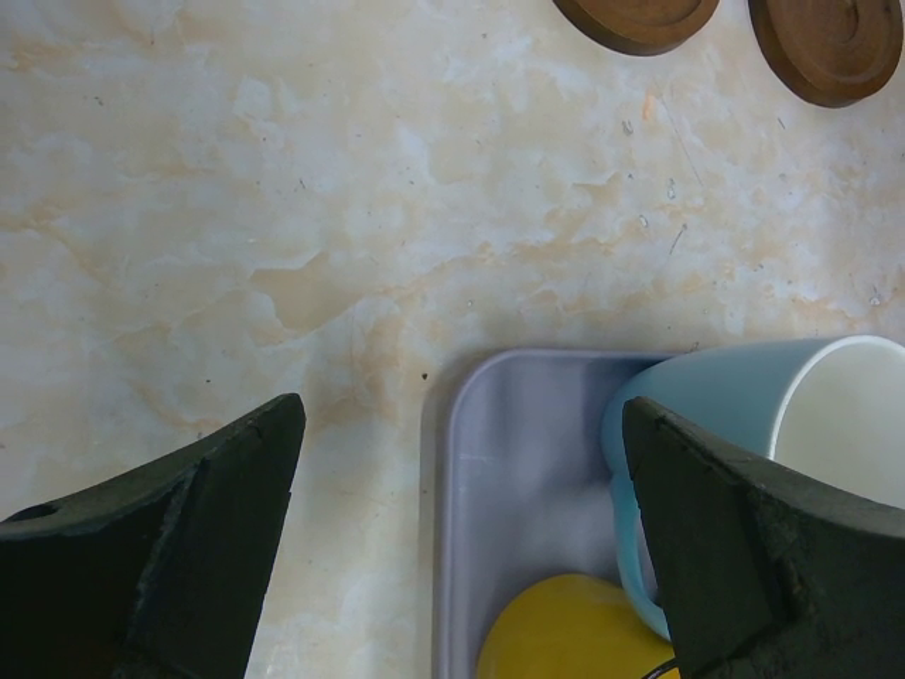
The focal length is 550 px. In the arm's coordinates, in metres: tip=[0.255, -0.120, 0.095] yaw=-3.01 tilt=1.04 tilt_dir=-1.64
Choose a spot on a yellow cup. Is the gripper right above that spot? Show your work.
Yellow cup: at (573, 625)
Going straight down, the gripper lands at: (401, 412)
Gap right in the image ≈ 0.052 m
Gap up in the image ≈ -0.073 m
Image right, in the arm's axes = (cos(yaw), sin(yaw)) = (cos(-3.01), sin(-3.01)) = (-0.991, -0.131)
Image up, in the arm's axes = (-sin(yaw), cos(yaw)) = (0.131, -0.991)
Move = gap right × image right + gap up × image up = 0.052 × (-0.991, -0.131) + (-0.073) × (0.131, -0.991) = (-0.061, 0.066) m
Target = tip + move = (0.255, -0.120) + (-0.061, 0.066) = (0.194, -0.054) m
Length of the move = √((-0.061)² + 0.066²) = 0.090 m
Lined up (within 0.02 m)? 0.090 ≥ 0.02, so no
